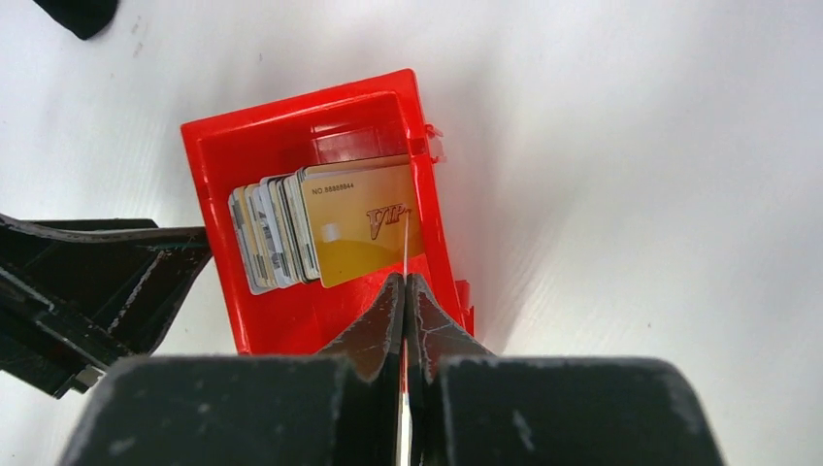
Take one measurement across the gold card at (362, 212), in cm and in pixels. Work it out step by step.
Physical span ≈ 5.0 cm
Opposite edges: (354, 172), (374, 271)
Span in the image = √((374 − 354)² + (271 − 172)²) = 101 px
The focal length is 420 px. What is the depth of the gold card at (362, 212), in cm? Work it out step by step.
Distance = focal length × physical span / span in the image = 420 × 5.0 / 101 = 20.8 cm
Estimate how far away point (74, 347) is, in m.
0.16
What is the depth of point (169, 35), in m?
0.28
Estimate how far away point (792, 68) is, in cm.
22.4
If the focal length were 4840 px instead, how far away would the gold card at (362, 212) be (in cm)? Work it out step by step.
Distance = focal length × physical span / span in the image = 4840 × 5.0 / 101 = 239.6 cm
